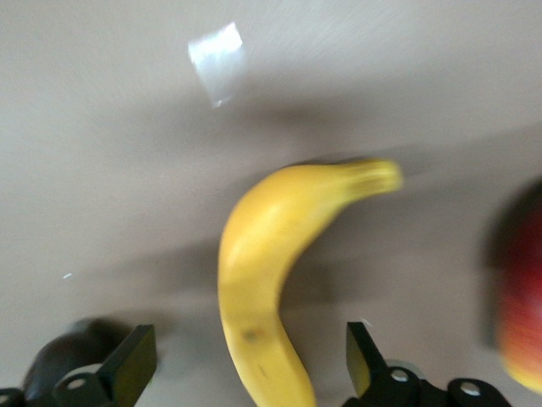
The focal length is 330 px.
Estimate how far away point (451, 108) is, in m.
0.162
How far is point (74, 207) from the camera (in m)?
0.193
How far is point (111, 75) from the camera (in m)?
0.163
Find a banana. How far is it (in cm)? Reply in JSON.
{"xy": [283, 214], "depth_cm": 15.8}
